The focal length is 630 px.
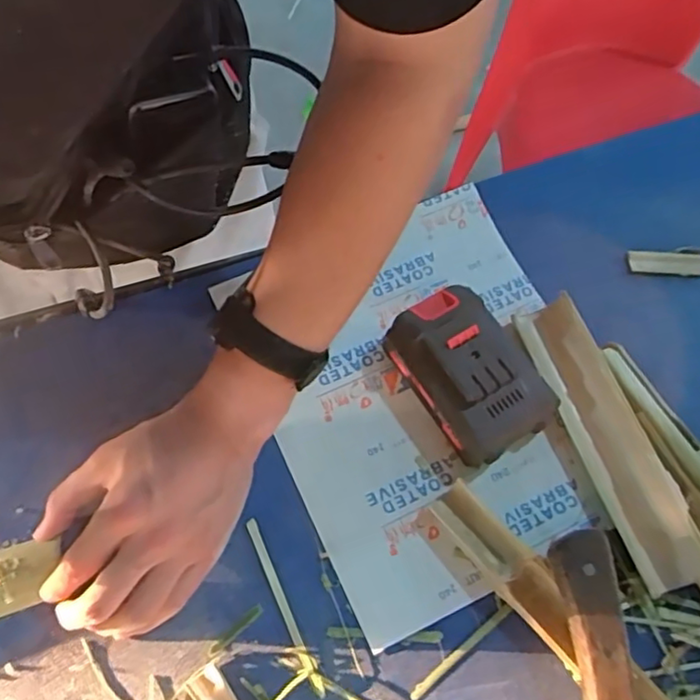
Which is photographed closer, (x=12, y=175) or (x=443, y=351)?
(x=12, y=175)

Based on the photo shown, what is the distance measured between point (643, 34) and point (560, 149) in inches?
11.81

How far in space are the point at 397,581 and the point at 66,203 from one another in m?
0.300

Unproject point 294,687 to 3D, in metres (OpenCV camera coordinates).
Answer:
(-0.033, 0.202, 0.373)

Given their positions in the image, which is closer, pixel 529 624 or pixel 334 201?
pixel 334 201

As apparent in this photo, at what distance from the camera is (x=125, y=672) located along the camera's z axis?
373 millimetres

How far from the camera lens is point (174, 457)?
1.209 ft

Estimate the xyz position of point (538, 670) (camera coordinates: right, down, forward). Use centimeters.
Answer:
(11.6, 19.7, 38.6)

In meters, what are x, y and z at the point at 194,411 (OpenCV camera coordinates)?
(-0.096, 0.038, 0.382)

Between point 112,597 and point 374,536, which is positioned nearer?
point 112,597

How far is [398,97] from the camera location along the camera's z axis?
298mm

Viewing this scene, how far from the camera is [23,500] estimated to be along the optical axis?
1.342 feet

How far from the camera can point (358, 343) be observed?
470 mm

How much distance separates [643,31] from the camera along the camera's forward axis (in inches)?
47.41

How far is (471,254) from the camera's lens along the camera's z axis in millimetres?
502

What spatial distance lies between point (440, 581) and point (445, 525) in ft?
0.115

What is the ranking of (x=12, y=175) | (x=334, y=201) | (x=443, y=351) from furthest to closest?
(x=443, y=351)
(x=334, y=201)
(x=12, y=175)

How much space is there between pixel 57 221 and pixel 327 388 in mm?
207

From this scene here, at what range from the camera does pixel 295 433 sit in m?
0.434

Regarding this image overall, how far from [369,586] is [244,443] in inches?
4.75

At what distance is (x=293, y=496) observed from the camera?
41.9cm

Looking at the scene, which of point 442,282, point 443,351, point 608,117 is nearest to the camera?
point 443,351

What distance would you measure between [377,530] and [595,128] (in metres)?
1.210
